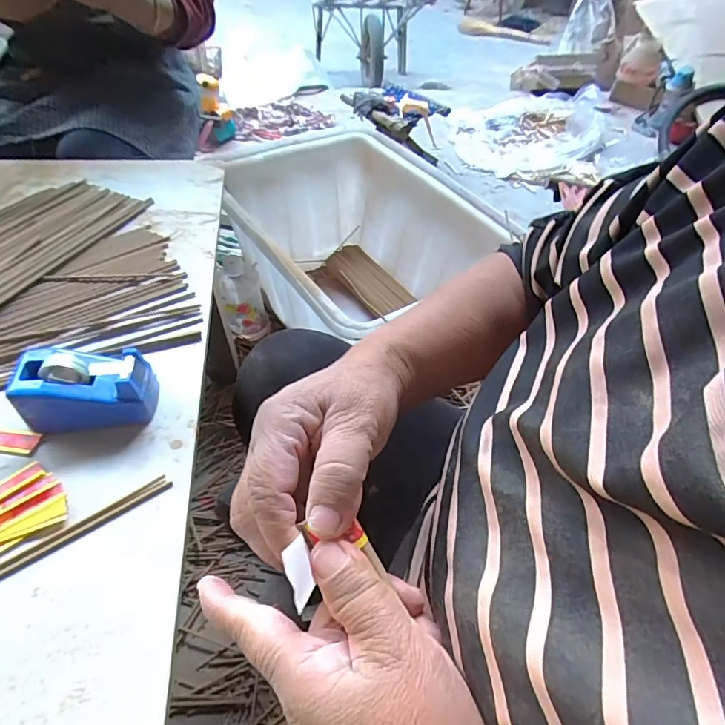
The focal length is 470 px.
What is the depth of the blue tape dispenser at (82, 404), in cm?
40.1
